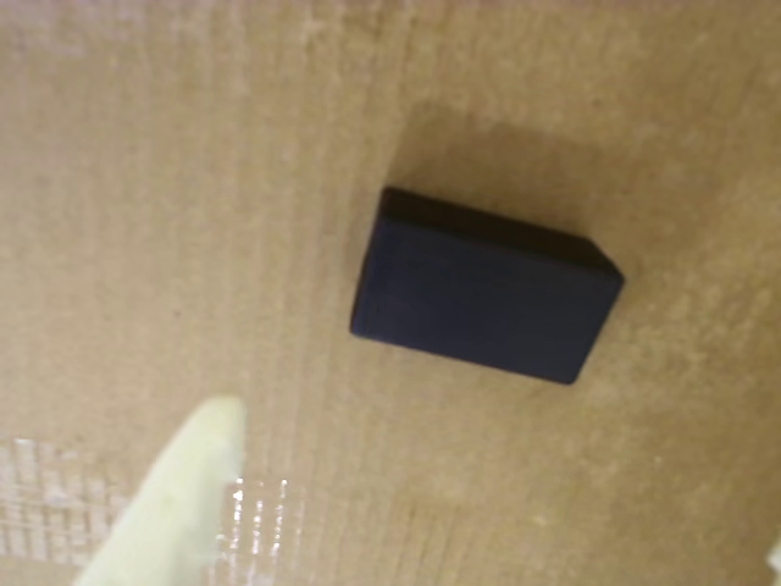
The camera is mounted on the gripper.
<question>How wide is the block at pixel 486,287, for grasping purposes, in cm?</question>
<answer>2.1 cm</answer>
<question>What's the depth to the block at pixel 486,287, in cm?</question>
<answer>13.7 cm</answer>
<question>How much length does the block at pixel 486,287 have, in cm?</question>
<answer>3.4 cm</answer>
